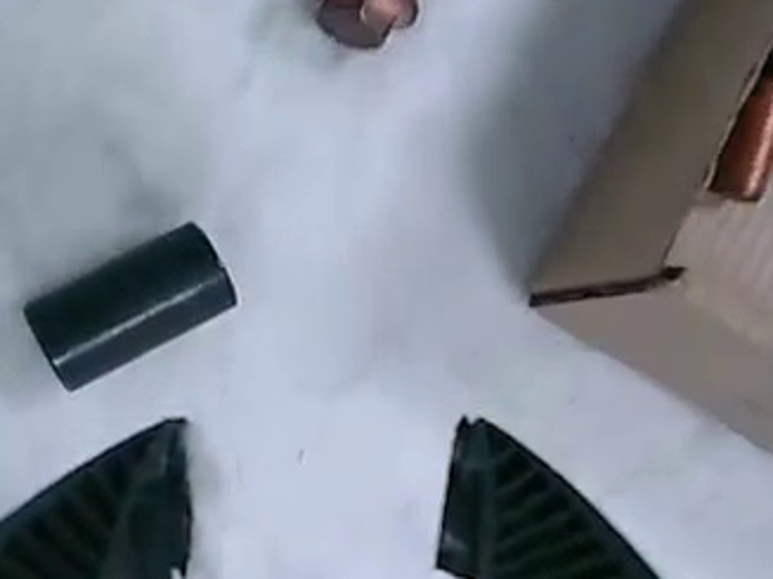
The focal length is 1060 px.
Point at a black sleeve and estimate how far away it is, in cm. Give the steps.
Position in the image: (131, 308)
Edges: (43, 350), (218, 260)
Size in pixels = √((218 − 43)² + (350 − 260)²) = 197 px
Real size ≈ 3.3 cm
Distance from the camera = focal length × real size ÷ size in pixels = 1060 × 3.3 ÷ 197 = 17.8 cm
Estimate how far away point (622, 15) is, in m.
0.215
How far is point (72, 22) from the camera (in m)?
0.200
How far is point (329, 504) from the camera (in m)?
0.199
